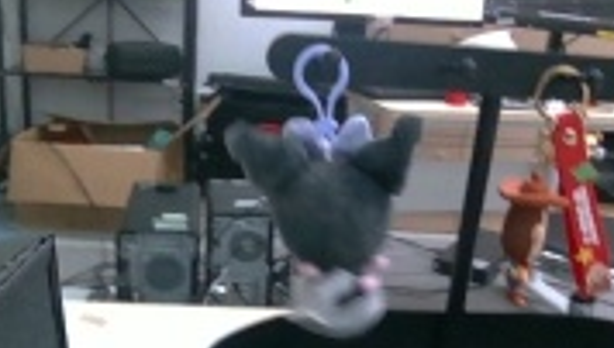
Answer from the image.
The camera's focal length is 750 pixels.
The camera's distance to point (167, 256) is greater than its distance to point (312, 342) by 112 cm.
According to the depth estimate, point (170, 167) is 265 cm from the camera.
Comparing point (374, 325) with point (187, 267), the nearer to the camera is point (374, 325).
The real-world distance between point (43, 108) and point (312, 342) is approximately 300 cm.
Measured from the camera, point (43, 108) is 322 cm away.
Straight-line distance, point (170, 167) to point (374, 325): 226 cm.
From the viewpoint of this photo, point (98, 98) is 321 cm away.
